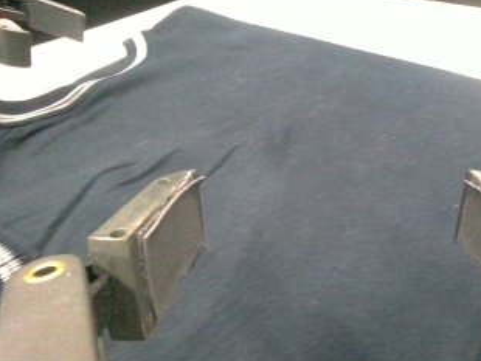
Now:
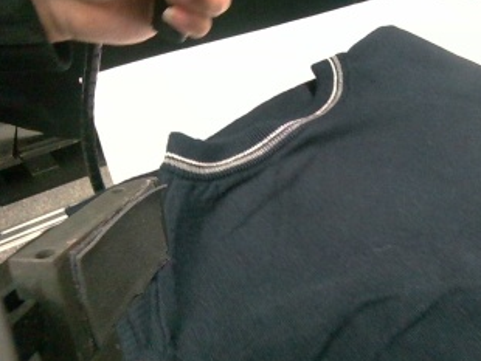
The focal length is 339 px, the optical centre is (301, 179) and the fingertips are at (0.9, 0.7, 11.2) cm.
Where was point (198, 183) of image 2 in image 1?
out of view
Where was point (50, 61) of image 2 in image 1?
out of view
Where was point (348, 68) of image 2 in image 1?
[150, 40]
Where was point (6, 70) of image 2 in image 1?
out of view
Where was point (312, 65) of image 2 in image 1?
[123, 42]
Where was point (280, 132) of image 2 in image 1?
[79, 89]
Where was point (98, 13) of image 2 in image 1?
out of view
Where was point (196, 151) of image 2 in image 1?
out of view
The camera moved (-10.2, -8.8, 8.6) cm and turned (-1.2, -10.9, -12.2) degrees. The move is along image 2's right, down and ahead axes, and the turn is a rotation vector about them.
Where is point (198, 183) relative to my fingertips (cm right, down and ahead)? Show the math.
Same point in image 1: out of view, so can't triangulate
Depth: about 20.4 cm
Right of the camera = (x - centre x) * depth / focal length = (198 - 301) * 20.4 / 339 = -6.2 cm
Down from the camera = (y - centre y) * depth / focal length = (183 - 179) * 20.4 / 339 = 0.2 cm
Offset = (right, down, depth) - fingertips = (-6.2, 0.2, 20.4) - (0.9, 0.7, 11.2) = (-7.1, -0.5, 9.2) cm
Would the fingertips close on that exact spot? no
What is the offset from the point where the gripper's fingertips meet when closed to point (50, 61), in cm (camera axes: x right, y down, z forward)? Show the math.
Same point in image 1: out of view, so can't triangulate
Depth: about 20.4 cm
Right of the camera: about -15.3 cm
Down from the camera: about -7.2 cm
Offset = (right, down, depth) - fingertips = (-15.3, -7.2, 20.4) - (0.9, 0.7, 11.2) = (-16.2, -7.9, 9.2) cm
Would the fingertips close on that exact spot? no
